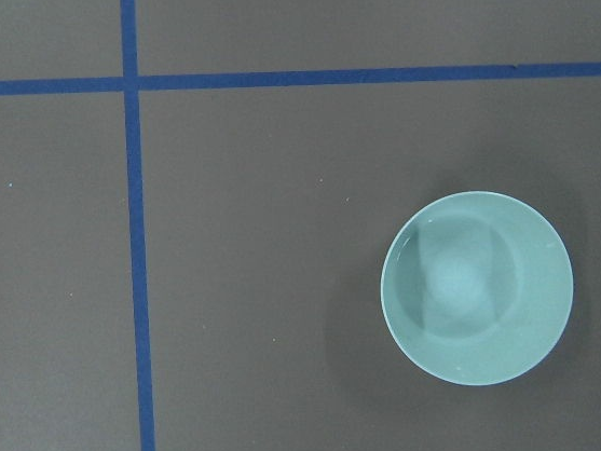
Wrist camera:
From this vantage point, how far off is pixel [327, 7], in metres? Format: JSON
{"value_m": 0.347}
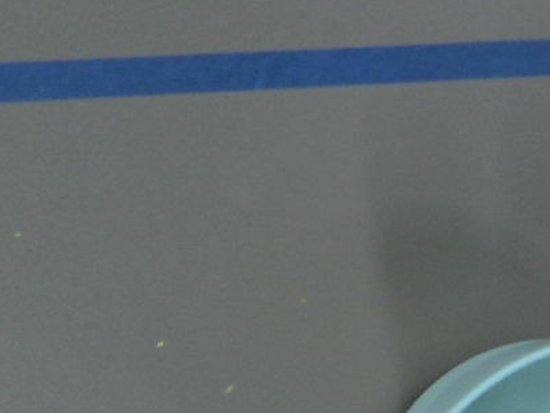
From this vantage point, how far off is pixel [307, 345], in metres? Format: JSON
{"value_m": 0.181}
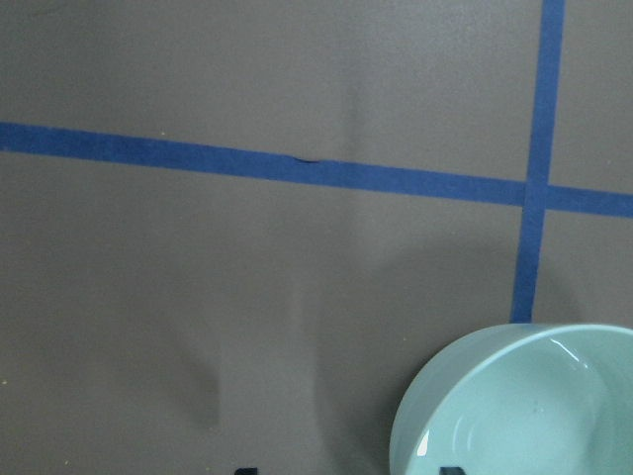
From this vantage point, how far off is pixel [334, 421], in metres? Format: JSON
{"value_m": 0.184}
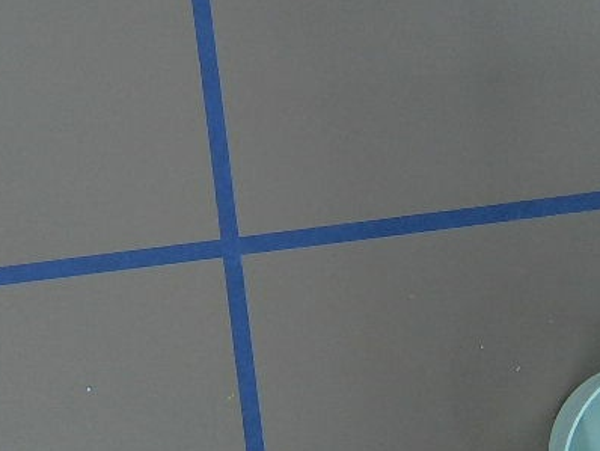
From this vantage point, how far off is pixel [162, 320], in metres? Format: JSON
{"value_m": 0.386}
